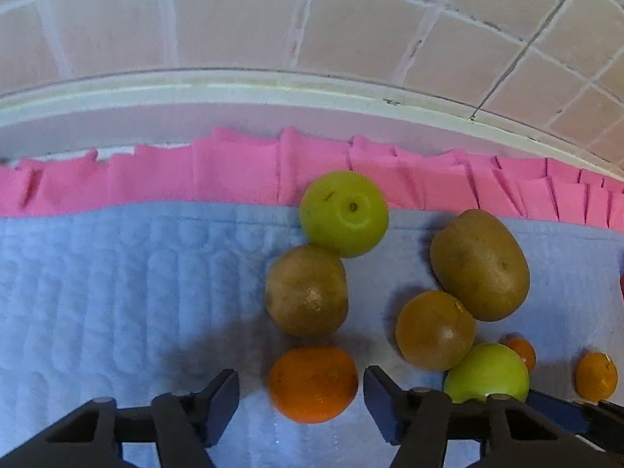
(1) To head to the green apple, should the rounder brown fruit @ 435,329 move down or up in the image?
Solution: up
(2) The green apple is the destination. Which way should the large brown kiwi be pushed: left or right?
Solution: left
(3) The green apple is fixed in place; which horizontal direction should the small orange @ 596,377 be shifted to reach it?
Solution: left
